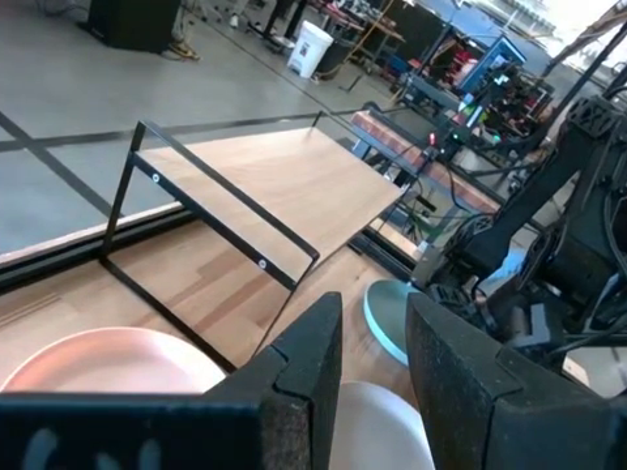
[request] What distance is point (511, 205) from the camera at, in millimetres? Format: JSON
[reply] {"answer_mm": 644}
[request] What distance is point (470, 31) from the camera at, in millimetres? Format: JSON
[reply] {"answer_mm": 3872}
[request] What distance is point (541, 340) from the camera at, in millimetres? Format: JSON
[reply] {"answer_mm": 395}
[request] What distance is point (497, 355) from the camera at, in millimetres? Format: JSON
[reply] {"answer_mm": 69}
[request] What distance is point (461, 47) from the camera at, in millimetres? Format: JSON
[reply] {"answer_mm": 3939}
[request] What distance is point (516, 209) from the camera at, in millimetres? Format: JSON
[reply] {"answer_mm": 639}
